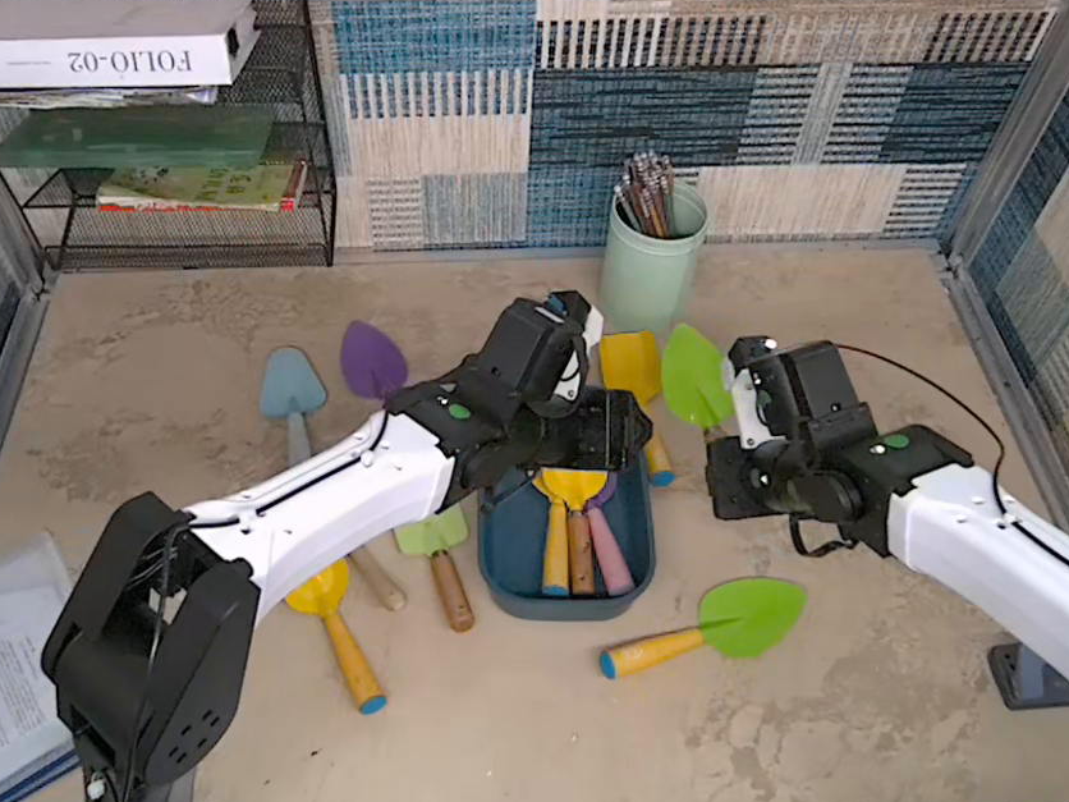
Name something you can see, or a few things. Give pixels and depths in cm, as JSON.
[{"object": "black wire shelf rack", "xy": [239, 177], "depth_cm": 103.8}, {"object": "white folio box", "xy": [192, 41], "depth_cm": 80.0}, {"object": "green trowel yellow handle", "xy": [742, 618], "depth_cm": 92.8}, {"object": "colourful book on shelf", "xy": [246, 187], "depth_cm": 102.6}, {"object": "green book on shelf", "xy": [40, 141], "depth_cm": 100.7}, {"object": "mint green pencil cup", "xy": [650, 283], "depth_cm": 109.1}]
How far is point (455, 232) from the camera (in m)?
1.248
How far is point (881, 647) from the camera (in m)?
0.913
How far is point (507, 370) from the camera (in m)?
0.690
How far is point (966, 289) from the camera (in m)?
1.250
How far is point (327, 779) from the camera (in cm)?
84.0
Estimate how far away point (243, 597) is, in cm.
48.6
